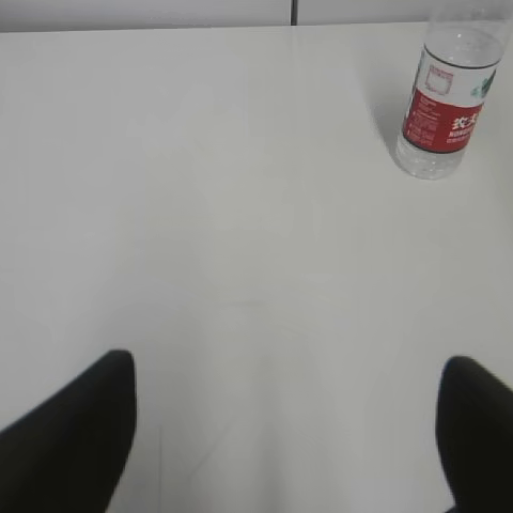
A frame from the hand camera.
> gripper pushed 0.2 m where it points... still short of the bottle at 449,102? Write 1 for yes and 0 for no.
1
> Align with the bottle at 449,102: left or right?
The answer is right.
